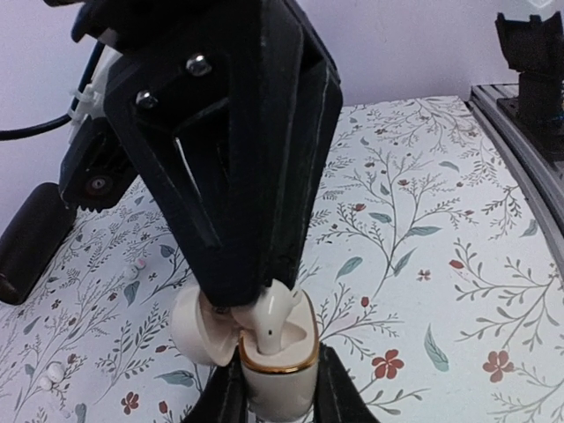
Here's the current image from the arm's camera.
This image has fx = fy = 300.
From where the picture was taken, the floral table seen at [423, 229] is about 8.6 inches away.
Looking through the camera, the point at [171, 369] is about 7.0 inches away.
The range from the camera to the cream charging case seen at [280, 370] is 2.7 inches.
